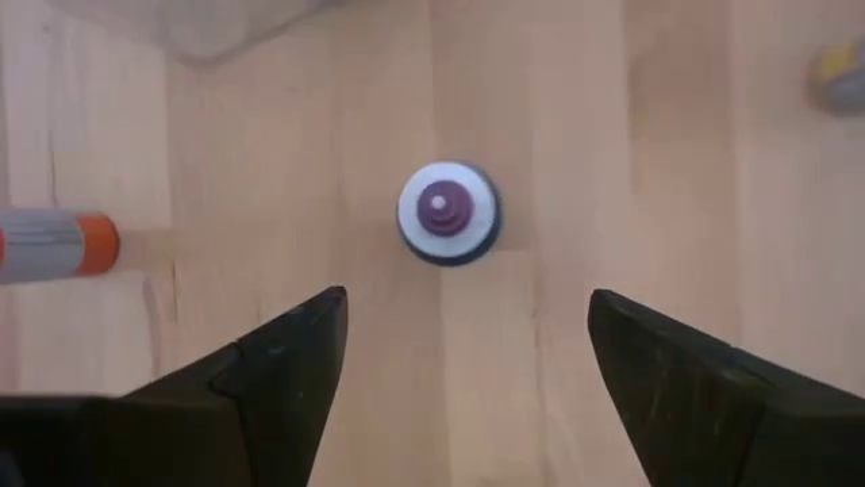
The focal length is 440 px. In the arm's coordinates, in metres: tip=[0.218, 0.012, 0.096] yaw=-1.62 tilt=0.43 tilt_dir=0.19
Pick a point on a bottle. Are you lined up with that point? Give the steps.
Bottle: pixel (449, 214)
Spot straight below the gripper: (476, 292)
Error right in the picture ≈ -0.006 m
Error up in the picture ≈ 0.026 m
Picture right, in the arm's axes = (cos(yaw), sin(yaw)) = (cos(-1.62), sin(-1.62)) = (-0.049, -0.999)
Picture up, in the arm's axes = (-sin(yaw), cos(yaw)) = (0.999, -0.049)
Move = error right × picture right + error up × picture up = -0.006 × (-0.049, -0.999) + 0.026 × (0.999, -0.049) = (0.026, 0.005) m
New position = tip + move = (0.218, 0.012) + (0.026, 0.005) = (0.244, 0.017) m
Length of the move = √(0.026² + 0.005²) = 0.026 m
Lined up (within 0.02 m)? 0.026 ≥ 0.02, so no
